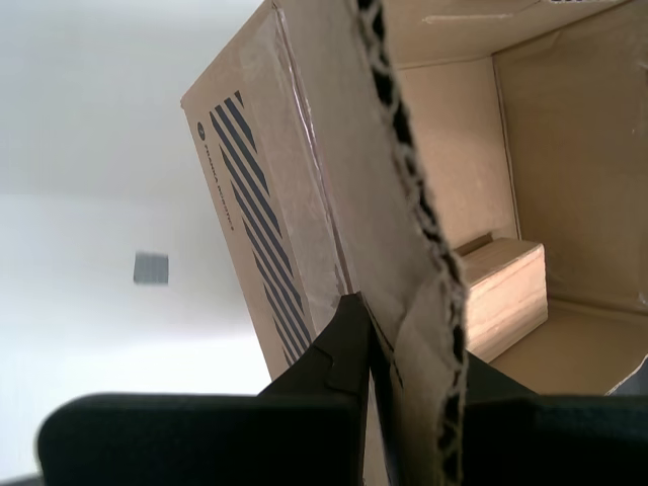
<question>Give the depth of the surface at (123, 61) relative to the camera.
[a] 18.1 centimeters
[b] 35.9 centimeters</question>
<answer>[a]</answer>
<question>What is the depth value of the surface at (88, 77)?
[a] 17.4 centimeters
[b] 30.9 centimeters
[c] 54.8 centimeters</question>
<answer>[a]</answer>
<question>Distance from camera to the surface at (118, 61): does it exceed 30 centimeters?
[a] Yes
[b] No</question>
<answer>[b]</answer>
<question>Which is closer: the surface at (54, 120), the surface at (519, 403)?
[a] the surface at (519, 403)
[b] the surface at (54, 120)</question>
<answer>[a]</answer>
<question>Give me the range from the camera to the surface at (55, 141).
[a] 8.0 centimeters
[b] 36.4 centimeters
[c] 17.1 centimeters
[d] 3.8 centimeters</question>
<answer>[c]</answer>
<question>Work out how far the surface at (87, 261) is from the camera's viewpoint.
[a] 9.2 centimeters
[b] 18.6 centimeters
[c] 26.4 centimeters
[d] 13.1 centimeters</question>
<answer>[b]</answer>
